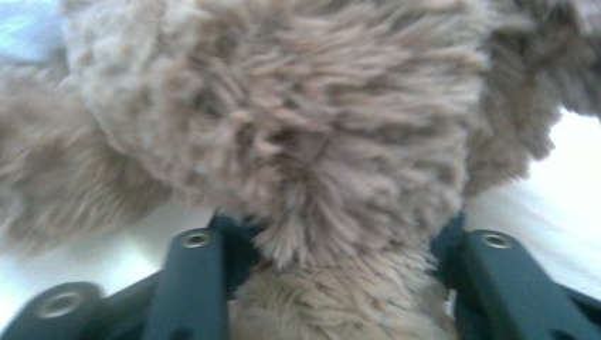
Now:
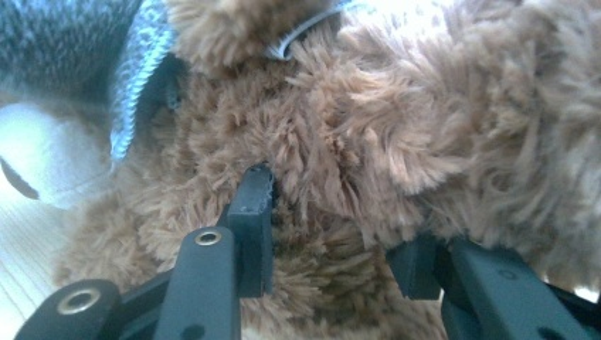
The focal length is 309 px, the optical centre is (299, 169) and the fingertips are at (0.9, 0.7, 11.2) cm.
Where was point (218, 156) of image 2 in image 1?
[359, 11]
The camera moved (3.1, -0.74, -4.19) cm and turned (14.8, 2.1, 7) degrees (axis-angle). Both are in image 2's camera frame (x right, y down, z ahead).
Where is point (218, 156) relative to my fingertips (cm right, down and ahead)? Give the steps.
Match in image 1: (359, 11)
Lens distortion: small
Without the rotation = (359, 11) rotated by (-14.8, -2.1, -7) degrees = (329, 97)
Disparity in x = 329 - 218 = 111 px
Pixels from centre = 329 - 299 = 30 px
Depth = (focal length * move right - pixels from centre * move ahead) / disparity = (309 * 3.1 - 30 * (-4.19)) / 111 = (957.9 - (-125.7)) / 111 = 1083.6 / 111 = 9.8 cm
Right of the camera = (x - centre x) * depth / focal length = (218 - 299) * 9.8 / 309 = -2.6 cm
Down from the camera = (y - centre y) * depth / focal length = (156 - 169) * 9.8 / 309 = -0.4 cm
From the fingertips = (right, down, depth) - fingertips = (-2.6, -0.4, 9.8) - (0.9, 0.7, 11.2) = (-3.5, -1.1, -1.4) cm
Would the fingertips close on that exact spot? maybe
